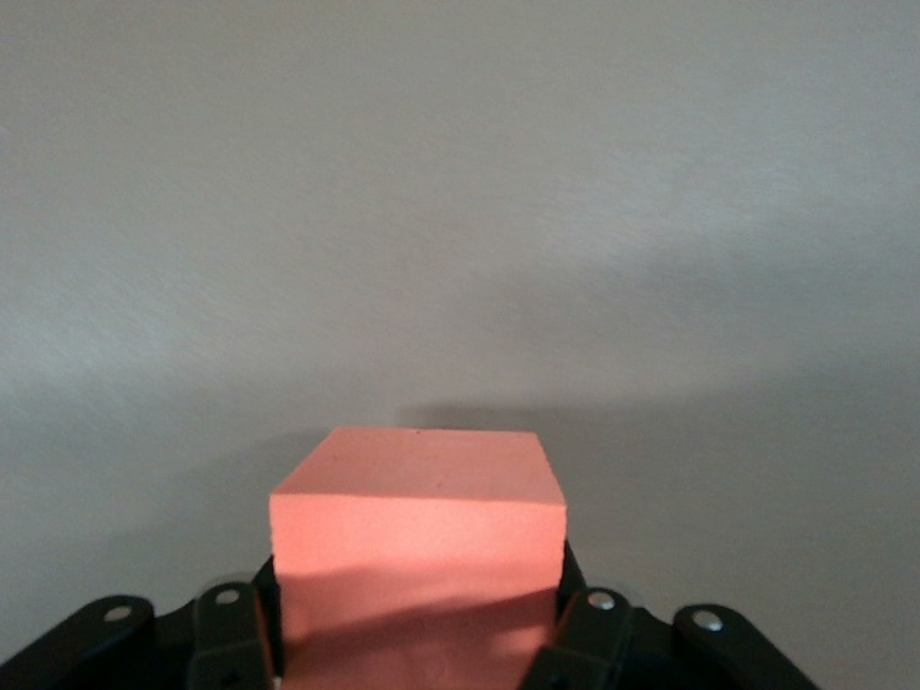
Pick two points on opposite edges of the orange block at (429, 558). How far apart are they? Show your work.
Actual span ≈ 6.0 cm
Opposite edges: (275, 558), (561, 558)
Span in pixels = 561 − 275 = 286 px
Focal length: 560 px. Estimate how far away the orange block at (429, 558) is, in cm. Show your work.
Distance from the camera = focal length × actual span ÷ span in pixels = 560 × 6.0 ÷ 286 = 11.7 cm
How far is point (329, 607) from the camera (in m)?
0.117
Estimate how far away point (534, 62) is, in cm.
20.8
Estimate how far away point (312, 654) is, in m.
0.118
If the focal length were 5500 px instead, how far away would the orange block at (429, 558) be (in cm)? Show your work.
Distance from the camera = focal length × actual span ÷ span in pixels = 5500 × 6.0 ÷ 286 = 115.4 cm
